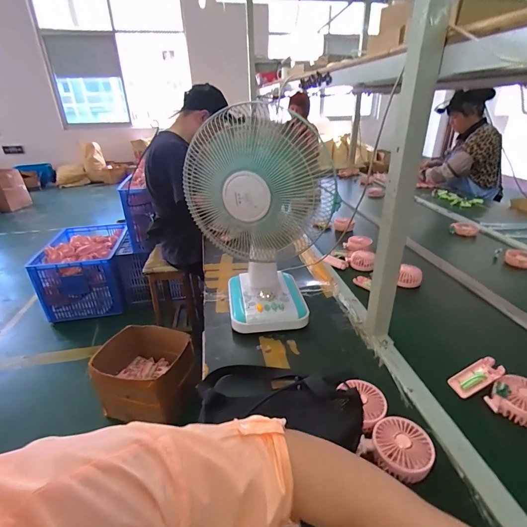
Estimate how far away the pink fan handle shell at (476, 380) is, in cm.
61.6
